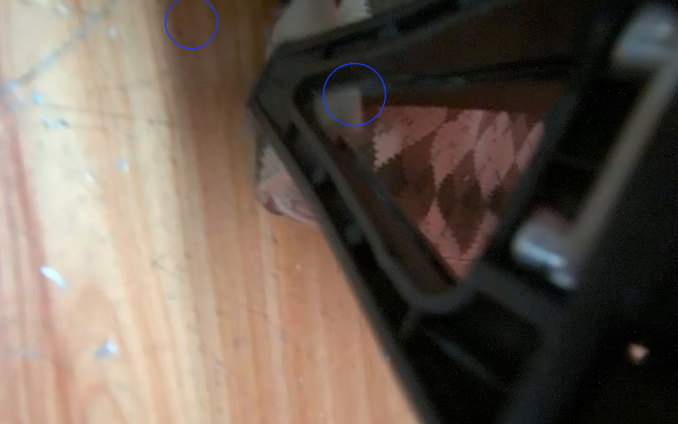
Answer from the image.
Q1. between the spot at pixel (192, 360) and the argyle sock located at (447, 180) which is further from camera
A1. The argyle sock located at (447, 180)

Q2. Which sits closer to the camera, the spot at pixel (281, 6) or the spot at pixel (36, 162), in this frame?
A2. The spot at pixel (36, 162)

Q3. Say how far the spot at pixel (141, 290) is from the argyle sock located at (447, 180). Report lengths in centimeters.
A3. 10.2cm

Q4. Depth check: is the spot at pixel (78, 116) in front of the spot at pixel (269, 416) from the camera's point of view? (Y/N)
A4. Y

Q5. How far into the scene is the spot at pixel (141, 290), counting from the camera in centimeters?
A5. 8.2cm

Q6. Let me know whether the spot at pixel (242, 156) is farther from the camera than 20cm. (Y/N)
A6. N

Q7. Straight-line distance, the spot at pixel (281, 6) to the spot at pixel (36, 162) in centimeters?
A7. 6.7cm

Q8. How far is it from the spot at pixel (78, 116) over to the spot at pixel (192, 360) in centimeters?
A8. 5.9cm

